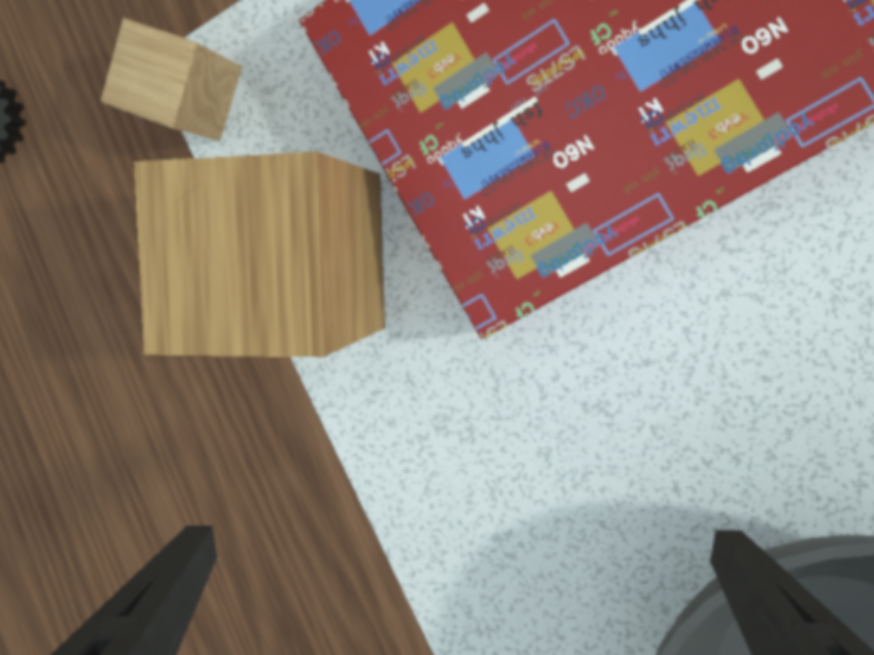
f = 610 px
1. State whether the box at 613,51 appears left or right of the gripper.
Right.
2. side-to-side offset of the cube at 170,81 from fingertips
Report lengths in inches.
4 inches to the left.
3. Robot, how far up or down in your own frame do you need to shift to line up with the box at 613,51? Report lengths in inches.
3 inches up.
